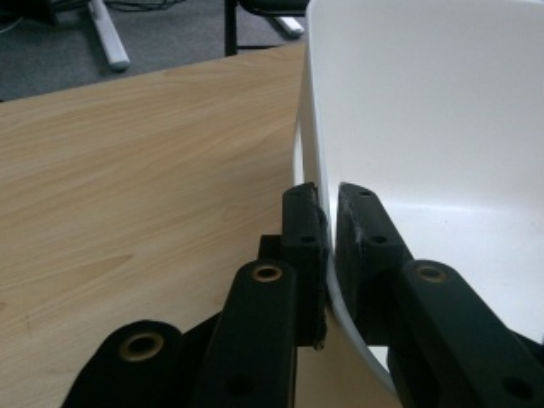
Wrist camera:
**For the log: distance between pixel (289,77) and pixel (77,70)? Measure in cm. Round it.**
131

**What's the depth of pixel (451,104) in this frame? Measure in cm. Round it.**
22

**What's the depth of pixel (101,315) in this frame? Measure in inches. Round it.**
9

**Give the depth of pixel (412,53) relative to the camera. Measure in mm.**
200

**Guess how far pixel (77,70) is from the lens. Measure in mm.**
1397

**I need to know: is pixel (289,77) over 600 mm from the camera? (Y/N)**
N

